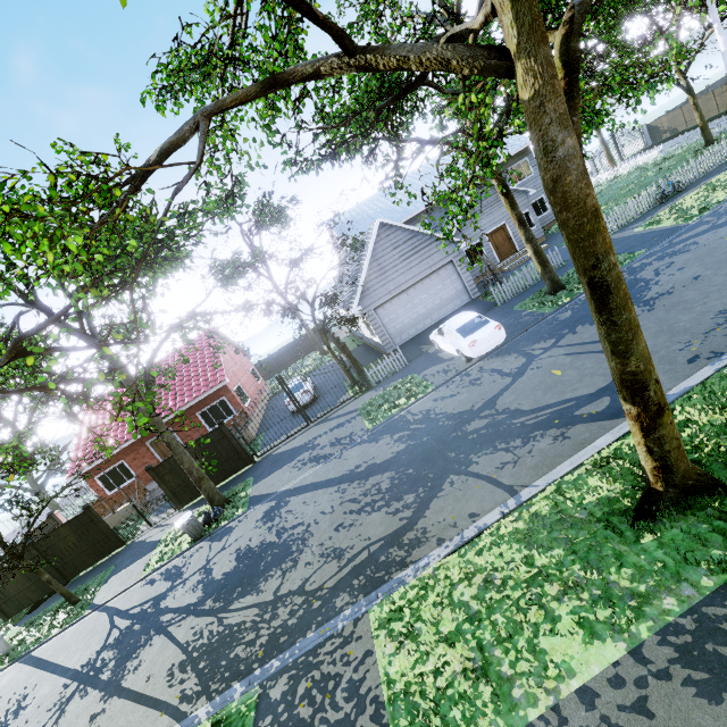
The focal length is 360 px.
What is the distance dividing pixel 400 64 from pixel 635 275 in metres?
12.5

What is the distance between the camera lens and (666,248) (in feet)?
44.7

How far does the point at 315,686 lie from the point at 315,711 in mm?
384

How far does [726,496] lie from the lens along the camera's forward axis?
4930 millimetres

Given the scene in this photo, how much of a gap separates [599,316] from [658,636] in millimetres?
3692

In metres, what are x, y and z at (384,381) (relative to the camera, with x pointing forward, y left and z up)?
(17.64, -1.02, -0.85)

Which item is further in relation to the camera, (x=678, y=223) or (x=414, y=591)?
(x=678, y=223)

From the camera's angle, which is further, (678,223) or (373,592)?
(678,223)

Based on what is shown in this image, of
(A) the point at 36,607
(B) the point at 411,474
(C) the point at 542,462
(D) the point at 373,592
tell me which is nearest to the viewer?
(D) the point at 373,592

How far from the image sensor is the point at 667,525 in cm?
498

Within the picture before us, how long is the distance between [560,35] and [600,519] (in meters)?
6.53

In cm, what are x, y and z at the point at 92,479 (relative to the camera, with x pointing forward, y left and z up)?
(2164, 1613, -693)

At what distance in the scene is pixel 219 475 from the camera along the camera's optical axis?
1719cm

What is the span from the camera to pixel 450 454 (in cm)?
947

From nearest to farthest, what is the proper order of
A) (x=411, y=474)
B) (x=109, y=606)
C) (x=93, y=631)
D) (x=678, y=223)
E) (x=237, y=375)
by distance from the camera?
(x=411, y=474) → (x=93, y=631) → (x=109, y=606) → (x=678, y=223) → (x=237, y=375)

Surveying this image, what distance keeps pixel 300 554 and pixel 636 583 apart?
281 inches

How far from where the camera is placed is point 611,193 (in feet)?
89.0

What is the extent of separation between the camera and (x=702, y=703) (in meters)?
3.45

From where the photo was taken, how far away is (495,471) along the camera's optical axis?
798 centimetres

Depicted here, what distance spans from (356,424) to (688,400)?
1042cm

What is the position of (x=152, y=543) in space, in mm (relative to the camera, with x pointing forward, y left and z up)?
(15414, 8935, -7635)

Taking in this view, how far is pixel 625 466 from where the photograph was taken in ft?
20.1

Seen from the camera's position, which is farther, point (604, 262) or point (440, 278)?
point (440, 278)
